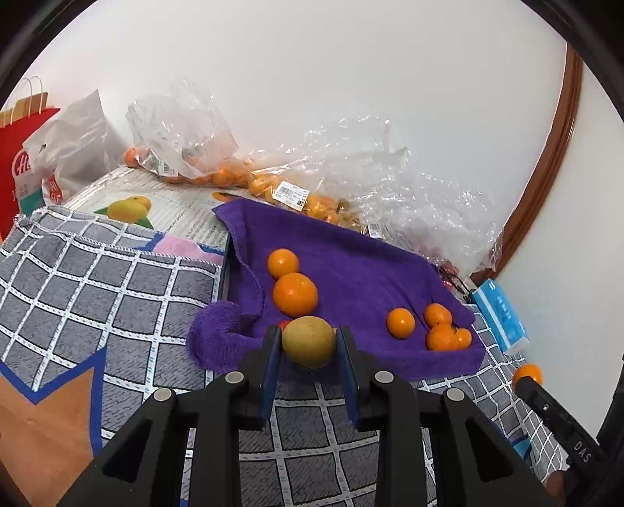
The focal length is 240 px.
Seen from the camera, in which direction would pushing the small yellow fruit at column 141, row 199 sideways first bring it nearer to the yellow-green fruit at column 308, row 340: right or left?
a) left
b) right
b) right
If a card slides sideways across the lens and the yellow-green fruit at column 308, row 340 is still visible after the small yellow fruit at column 141, row 199 is hidden, which side did the card come from, right or left?
a) left
b) right
a) left
Drag the blue tissue box at column 507, row 330 horizontally toward the nearest side edge of the frame. Which of its sides is at the front, left or right?
a) right
b) left
a) right
